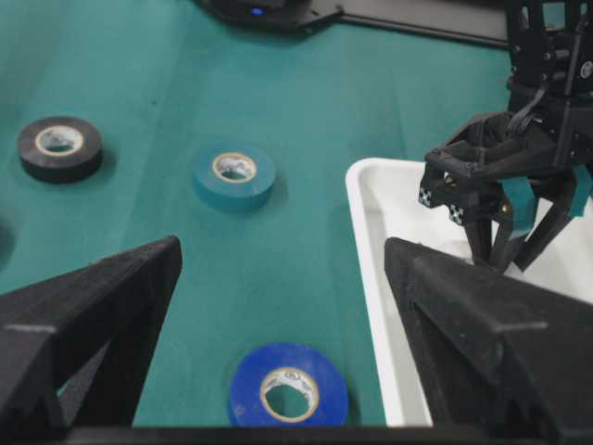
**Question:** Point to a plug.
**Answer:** not in this picture

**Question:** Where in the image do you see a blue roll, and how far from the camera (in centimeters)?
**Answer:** (289, 390), 37cm

